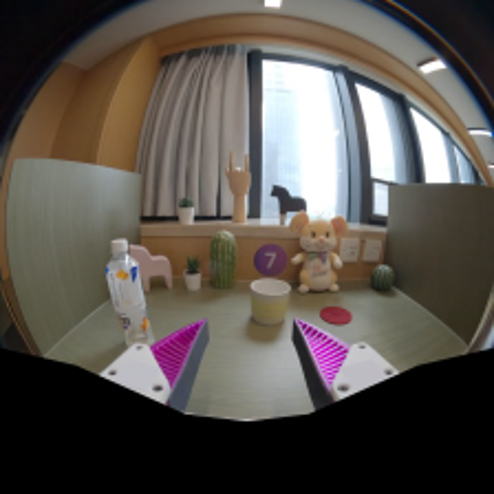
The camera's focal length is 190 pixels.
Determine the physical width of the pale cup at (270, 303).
~0.08 meters
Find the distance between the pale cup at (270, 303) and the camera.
~0.40 meters
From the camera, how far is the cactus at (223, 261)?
~0.59 meters
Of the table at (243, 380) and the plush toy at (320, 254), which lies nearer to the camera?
the table
